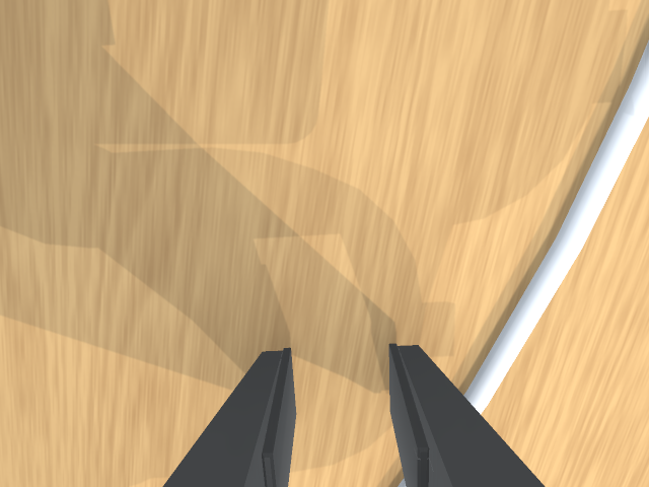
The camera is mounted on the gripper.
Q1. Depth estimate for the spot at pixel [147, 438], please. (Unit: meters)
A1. Approximately 0.096 m.

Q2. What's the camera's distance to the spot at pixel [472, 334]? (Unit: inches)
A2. Approximately 3.5 in.

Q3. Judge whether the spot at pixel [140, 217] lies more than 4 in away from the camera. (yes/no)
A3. No.

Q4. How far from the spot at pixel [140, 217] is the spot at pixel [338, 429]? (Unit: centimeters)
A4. Approximately 6.2 cm.

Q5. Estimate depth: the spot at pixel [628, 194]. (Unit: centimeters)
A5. Approximately 8.1 cm.

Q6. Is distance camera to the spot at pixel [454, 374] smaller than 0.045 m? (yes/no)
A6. No.

